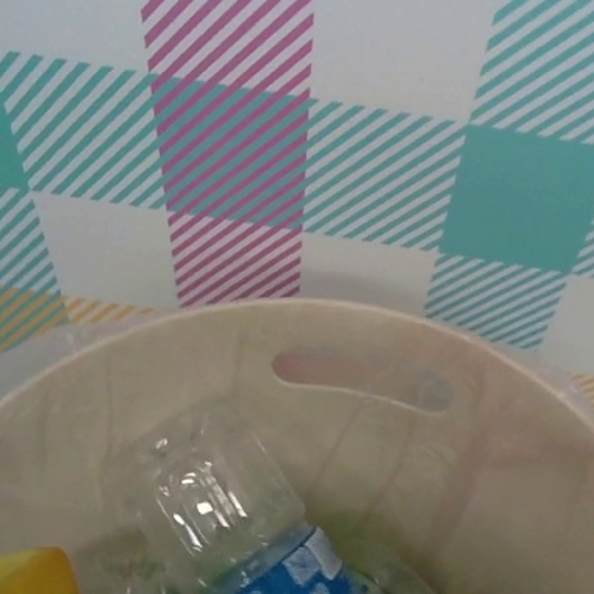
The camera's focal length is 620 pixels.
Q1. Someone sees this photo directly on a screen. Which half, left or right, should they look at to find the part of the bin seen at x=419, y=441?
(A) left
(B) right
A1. B

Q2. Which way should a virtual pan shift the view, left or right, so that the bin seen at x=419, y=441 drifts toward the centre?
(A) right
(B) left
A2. A

